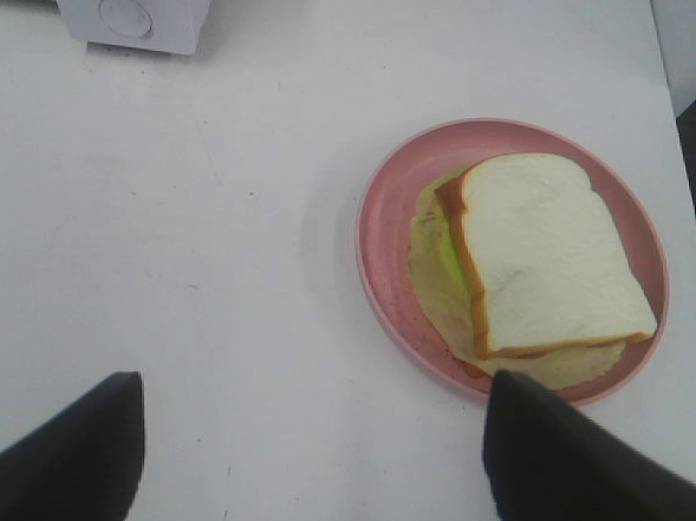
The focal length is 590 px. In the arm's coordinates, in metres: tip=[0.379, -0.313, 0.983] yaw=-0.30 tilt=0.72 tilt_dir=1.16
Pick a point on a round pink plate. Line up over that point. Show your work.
Round pink plate: at (383, 241)
Where the gripper would land: (268, 456)
Offset right in the picture ~ 0.074 m
Offset up in the picture ~ 0.139 m
Picture right, in the arm's axes = (cos(yaw), sin(yaw)) = (cos(-0.30), sin(-0.30)) = (0.955, -0.296)
Picture up, in the arm's axes = (-sin(yaw), cos(yaw)) = (0.296, 0.955)
Move = offset right * picture right + offset up * picture up = 0.074 * (0.955, -0.296) + 0.139 * (0.296, 0.955) = (0.112, 0.111) m
Goal = tip + move = (0.379, -0.313) + (0.112, 0.111) = (0.491, -0.202) m
Length of the move = sqrt(0.112**2 + 0.111**2) = 0.158 m
Lined up already (within 0.02 m)? 0.158 >= 0.02, so no
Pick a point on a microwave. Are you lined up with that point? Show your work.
Microwave: at (135, 21)
Where the gripper would land: (268, 456)
Offset right in the picture ~ -0.102 m
Offset up in the picture ~ 0.291 m
Picture right, in the arm's axes = (cos(yaw), sin(yaw)) = (cos(-0.30), sin(-0.30)) = (0.955, -0.296)
Picture up, in the arm's axes = (-sin(yaw), cos(yaw)) = (0.296, 0.955)
Move = offset right * picture right + offset up * picture up = -0.102 * (0.955, -0.296) + 0.291 * (0.296, 0.955) = (-0.011, 0.308) m
Goal = tip + move = (0.379, -0.313) + (-0.011, 0.308) = (0.368, -0.005) m
Length of the move = sqrt((-0.011)**2 + 0.308**2) = 0.308 m
Lined up (within 0.02 m)? 0.308 >= 0.02, so no
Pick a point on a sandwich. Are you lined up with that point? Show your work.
Sandwich: at (547, 254)
Where the gripper would land: (268, 456)
Offset right in the picture ~ 0.167 m
Offset up in the picture ~ 0.117 m
Picture right, in the arm's axes = (cos(yaw), sin(yaw)) = (cos(-0.30), sin(-0.30)) = (0.955, -0.296)
Picture up, in the arm's axes = (-sin(yaw), cos(yaw)) = (0.296, 0.955)
Move = offset right * picture right + offset up * picture up = 0.167 * (0.955, -0.296) + 0.117 * (0.296, 0.955) = (0.194, 0.062) m
Goal = tip + move = (0.379, -0.313) + (0.194, 0.062) = (0.573, -0.251) m
Length of the move = sqrt(0.194**2 + 0.062**2) = 0.204 m
Lined up (within 0.02 m)? 0.204 >= 0.02, so no
